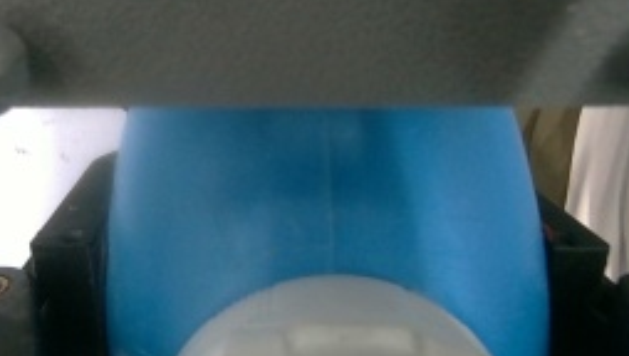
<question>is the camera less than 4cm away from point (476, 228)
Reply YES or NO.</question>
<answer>NO</answer>
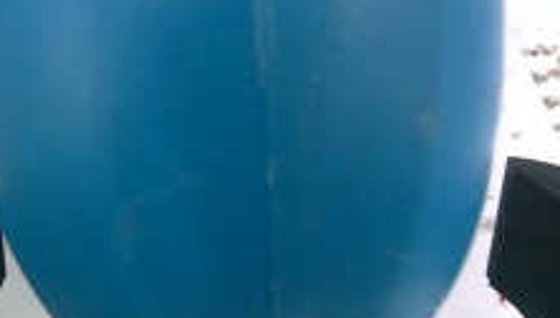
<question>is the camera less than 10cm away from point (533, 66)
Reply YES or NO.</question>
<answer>NO</answer>
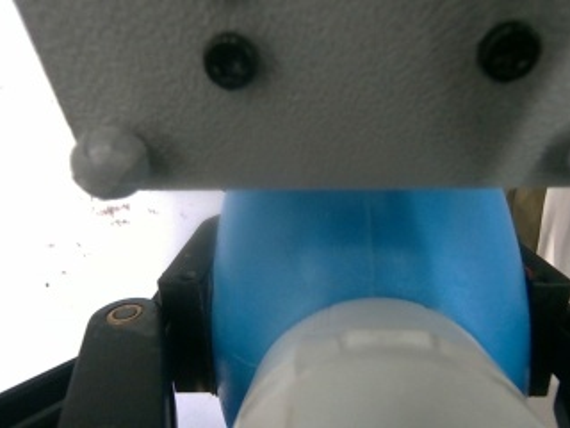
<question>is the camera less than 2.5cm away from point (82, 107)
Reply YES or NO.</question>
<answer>NO</answer>
